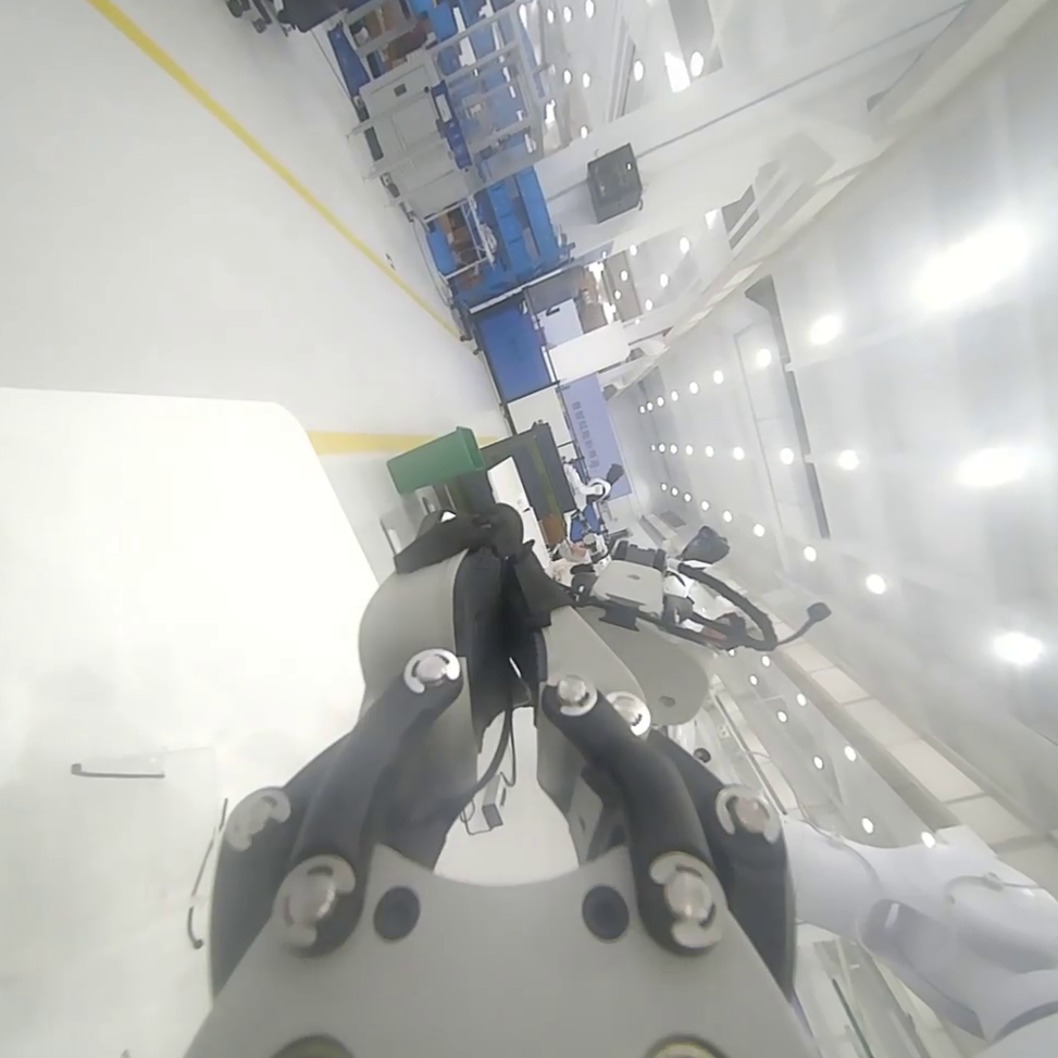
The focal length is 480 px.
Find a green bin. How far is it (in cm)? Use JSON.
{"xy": [446, 457], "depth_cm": 255.9}
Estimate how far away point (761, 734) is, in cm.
646.0
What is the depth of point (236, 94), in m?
2.360
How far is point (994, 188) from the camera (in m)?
3.447
